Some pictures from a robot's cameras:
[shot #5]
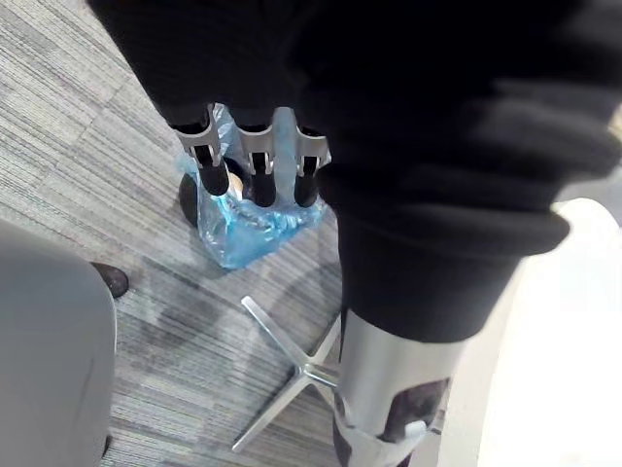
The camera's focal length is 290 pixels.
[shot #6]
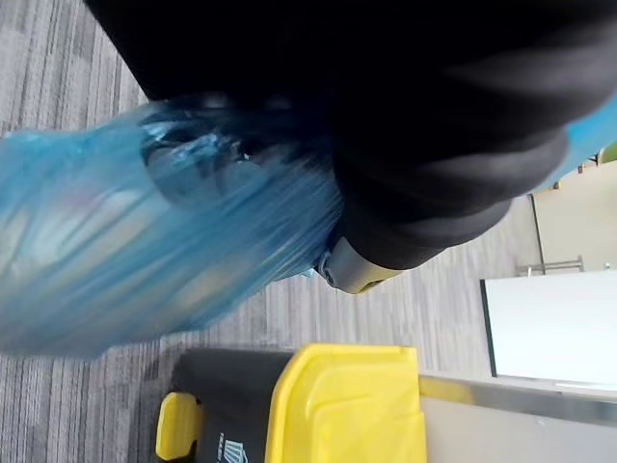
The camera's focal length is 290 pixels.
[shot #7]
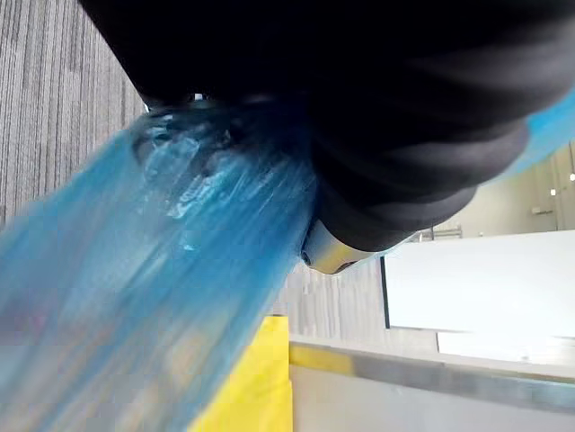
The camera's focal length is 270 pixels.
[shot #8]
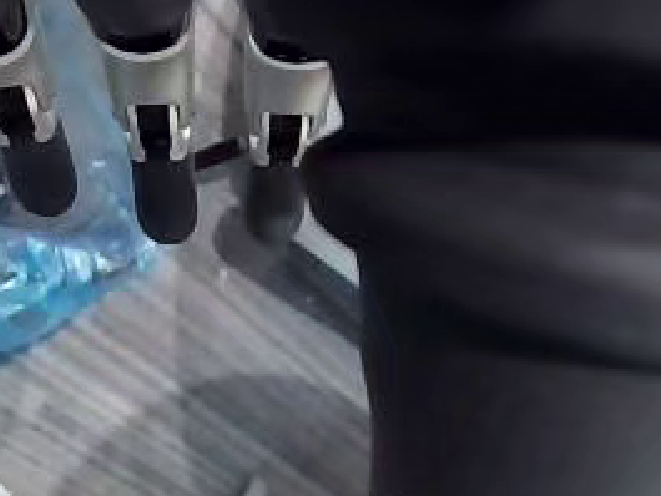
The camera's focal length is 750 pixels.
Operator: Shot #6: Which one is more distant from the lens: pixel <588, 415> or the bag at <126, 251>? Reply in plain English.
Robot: Given pixel <588, 415> and the bag at <126, 251>, the farther one from the lens is pixel <588, 415>.
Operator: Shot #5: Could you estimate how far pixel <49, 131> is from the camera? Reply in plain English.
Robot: As far as I can tell, pixel <49, 131> is 499 mm from the camera.
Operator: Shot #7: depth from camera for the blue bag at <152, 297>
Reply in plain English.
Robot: The range from the camera to the blue bag at <152, 297> is 100 mm.
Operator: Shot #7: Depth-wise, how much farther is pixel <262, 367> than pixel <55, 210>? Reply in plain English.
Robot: Relative to the camera, pixel <262, 367> is deeper than pixel <55, 210> by 326 mm.
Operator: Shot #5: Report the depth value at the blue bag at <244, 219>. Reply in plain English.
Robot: The distance from the camera to the blue bag at <244, 219> comes out to 411 mm.
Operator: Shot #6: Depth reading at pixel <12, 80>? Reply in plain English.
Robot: The range from the camera to pixel <12, 80> is 514 mm.
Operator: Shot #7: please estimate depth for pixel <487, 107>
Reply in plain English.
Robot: From the lens, pixel <487, 107> is about 44 mm away.
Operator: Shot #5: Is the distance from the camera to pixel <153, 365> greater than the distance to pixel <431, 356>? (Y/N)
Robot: Y.
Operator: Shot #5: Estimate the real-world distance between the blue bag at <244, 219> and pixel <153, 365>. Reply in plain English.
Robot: As the crow flies, the blue bag at <244, 219> to pixel <153, 365> is 383 mm.
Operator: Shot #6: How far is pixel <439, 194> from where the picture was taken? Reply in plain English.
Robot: From where the picture was taken, pixel <439, 194> is about 61 mm away.
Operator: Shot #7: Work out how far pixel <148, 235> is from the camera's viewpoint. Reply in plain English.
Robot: Relative to the camera, pixel <148, 235> sits at a depth of 91 mm.
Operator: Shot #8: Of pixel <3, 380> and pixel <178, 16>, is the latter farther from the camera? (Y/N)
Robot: N.
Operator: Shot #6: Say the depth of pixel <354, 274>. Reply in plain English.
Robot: The range from the camera to pixel <354, 274> is 109 mm.
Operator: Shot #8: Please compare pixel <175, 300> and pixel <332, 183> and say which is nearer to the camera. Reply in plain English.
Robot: When pixel <175, 300> and pixel <332, 183> are compared by distance to the camera, the closer is pixel <332, 183>.
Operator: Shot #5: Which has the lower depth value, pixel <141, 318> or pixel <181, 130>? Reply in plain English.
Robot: For pixel <141, 318> versus pixel <181, 130>, closer to the camera is pixel <181, 130>.
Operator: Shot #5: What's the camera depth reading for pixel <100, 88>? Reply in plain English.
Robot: The depth of pixel <100, 88> is 544 mm.
